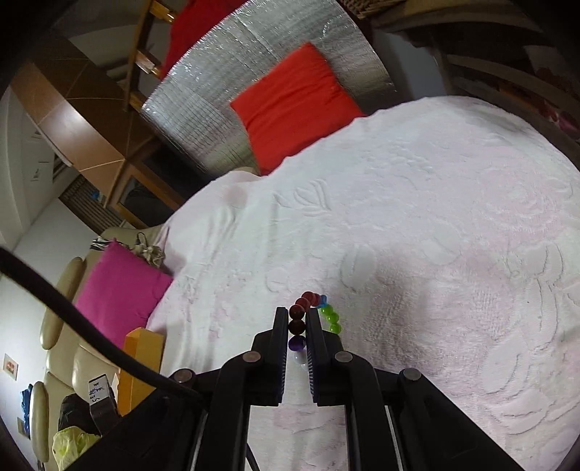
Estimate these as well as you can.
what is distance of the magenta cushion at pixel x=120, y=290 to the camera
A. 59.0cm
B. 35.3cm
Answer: A.
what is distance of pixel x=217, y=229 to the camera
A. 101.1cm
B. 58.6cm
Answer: B.
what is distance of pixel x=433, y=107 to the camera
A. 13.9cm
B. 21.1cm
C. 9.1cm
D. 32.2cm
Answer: D.
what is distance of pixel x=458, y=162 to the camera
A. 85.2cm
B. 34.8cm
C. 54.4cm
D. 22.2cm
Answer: D.
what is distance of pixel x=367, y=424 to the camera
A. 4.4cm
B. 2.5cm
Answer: A.
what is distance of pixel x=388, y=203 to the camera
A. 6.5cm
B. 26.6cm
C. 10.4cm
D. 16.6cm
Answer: B.
